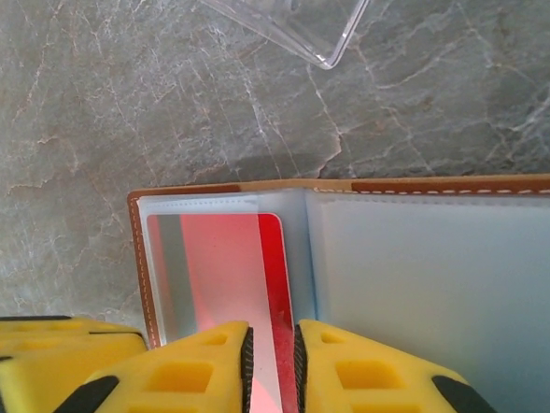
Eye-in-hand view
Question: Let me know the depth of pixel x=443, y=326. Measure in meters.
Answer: Estimated at 0.083 meters.

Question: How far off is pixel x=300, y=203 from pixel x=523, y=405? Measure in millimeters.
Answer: My estimate is 67 millimeters.

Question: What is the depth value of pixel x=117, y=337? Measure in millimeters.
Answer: I'd say 109 millimeters.

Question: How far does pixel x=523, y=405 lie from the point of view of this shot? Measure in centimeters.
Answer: The depth is 7.9 centimeters.

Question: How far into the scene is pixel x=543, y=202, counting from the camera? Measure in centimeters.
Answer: 7.0 centimeters.

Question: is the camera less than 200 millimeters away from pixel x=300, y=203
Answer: yes

